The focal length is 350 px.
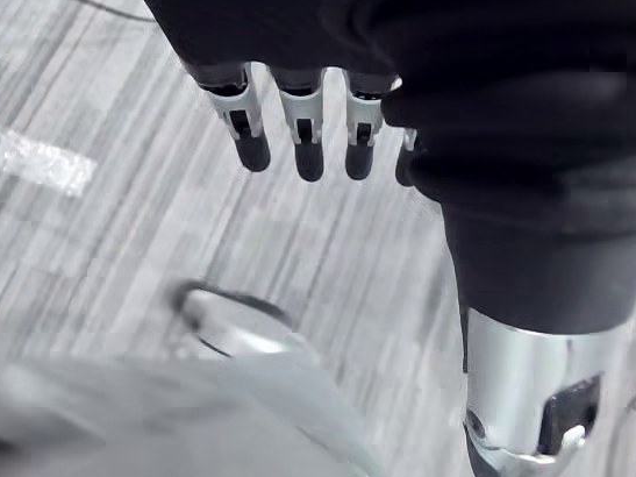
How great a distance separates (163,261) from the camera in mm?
577

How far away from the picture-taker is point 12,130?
1.727 feet

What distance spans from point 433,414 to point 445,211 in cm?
81.0

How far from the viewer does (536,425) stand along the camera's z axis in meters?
0.080

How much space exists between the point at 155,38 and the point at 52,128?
0.209 metres

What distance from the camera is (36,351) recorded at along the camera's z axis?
515 mm

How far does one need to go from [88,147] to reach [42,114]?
2.82 inches

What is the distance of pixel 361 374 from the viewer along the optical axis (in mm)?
687

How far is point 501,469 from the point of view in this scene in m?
0.090

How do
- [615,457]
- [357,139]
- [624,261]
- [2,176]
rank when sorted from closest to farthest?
[624,261] < [357,139] < [2,176] < [615,457]

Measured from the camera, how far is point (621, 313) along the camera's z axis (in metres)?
0.065

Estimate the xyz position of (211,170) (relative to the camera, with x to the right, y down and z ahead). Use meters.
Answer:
(-0.179, -0.114, 0.610)

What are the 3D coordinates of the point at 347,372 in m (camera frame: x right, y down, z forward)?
(0.058, 0.264, 0.676)

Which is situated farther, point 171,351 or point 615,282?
point 171,351

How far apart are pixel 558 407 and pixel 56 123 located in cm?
67.2

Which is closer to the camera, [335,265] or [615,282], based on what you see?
[615,282]

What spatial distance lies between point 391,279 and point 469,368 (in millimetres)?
651

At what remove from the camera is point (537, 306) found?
6.5cm

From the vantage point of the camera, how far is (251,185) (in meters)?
0.632

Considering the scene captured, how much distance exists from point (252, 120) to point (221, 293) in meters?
0.491

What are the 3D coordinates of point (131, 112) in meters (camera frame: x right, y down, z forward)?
(-0.289, -0.196, 0.577)

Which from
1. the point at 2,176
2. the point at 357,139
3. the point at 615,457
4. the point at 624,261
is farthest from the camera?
the point at 615,457

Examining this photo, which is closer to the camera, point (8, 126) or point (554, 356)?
point (554, 356)
